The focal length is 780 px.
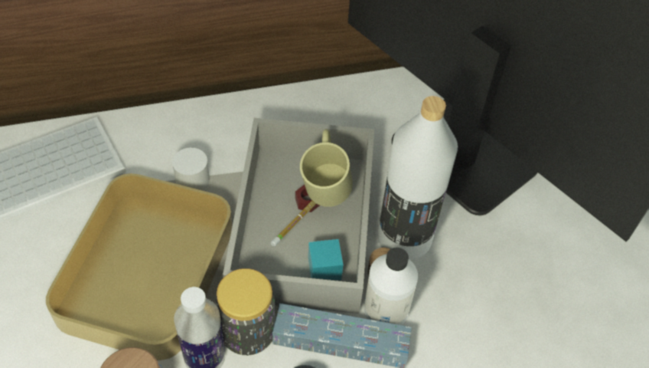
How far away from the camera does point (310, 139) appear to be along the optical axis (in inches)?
51.48

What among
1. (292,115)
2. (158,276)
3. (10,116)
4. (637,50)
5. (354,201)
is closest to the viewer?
(637,50)

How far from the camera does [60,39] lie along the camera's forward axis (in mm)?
1393

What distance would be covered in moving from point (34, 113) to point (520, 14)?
3.113 ft

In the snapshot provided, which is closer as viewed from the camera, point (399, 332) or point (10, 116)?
point (399, 332)

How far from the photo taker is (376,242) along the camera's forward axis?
1.24 m

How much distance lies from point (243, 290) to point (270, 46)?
2.082 feet

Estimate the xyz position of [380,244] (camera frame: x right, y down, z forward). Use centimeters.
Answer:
(8.9, 9.5, 123.6)

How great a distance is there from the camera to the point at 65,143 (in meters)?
1.32

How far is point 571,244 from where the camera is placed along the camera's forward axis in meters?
1.26

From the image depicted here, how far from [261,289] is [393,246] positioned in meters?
0.25

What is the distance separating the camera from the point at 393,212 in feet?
3.75

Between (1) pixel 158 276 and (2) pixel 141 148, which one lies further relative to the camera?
(2) pixel 141 148

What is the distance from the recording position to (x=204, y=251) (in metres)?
1.22

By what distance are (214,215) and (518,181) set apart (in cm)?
51.0

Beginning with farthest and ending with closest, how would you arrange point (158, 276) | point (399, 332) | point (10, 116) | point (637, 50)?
point (10, 116) → point (158, 276) → point (399, 332) → point (637, 50)

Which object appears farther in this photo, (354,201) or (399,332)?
(354,201)

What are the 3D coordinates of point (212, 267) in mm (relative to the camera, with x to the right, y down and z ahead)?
(-168, 124, 1170)

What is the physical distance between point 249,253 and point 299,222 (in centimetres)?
9.8

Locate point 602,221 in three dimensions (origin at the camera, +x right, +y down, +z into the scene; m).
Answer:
(0.416, 0.055, 1.166)

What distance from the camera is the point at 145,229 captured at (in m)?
1.24

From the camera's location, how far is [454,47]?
4.001 ft

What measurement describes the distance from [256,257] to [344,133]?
0.25 m
